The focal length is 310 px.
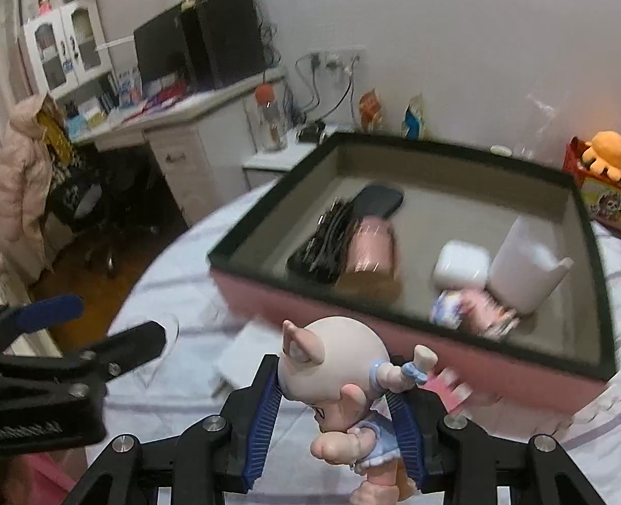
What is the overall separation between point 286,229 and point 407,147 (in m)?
0.166

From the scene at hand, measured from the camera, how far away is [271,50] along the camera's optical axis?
1.161m

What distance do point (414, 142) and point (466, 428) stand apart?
0.318 meters

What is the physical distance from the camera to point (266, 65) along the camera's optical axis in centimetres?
113.8

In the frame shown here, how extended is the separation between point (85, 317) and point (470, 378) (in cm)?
176.8

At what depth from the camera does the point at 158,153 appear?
42.56 inches

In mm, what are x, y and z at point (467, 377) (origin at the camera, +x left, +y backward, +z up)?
(-95, -163, -74)

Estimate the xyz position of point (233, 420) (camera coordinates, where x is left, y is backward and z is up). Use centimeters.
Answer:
(2.3, -7.7, -4.6)

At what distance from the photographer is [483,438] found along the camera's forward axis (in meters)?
0.060

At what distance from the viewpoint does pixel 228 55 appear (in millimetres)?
972

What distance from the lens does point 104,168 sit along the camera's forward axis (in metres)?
1.422

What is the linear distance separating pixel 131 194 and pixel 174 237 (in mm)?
359

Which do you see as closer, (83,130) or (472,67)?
(472,67)

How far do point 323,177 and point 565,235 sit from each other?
0.897 feet

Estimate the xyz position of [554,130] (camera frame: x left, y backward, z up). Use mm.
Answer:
(-821, -781, 455)

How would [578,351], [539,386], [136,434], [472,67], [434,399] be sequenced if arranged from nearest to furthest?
[434,399] → [539,386] → [578,351] → [136,434] → [472,67]

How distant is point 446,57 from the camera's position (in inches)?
33.69

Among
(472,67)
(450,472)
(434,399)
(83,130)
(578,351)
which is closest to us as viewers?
(450,472)

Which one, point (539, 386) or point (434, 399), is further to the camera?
point (539, 386)

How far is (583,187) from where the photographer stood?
0.665 m

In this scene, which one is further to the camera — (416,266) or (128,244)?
(128,244)

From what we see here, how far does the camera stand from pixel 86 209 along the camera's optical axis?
1.309 m

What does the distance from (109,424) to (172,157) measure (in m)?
1.062
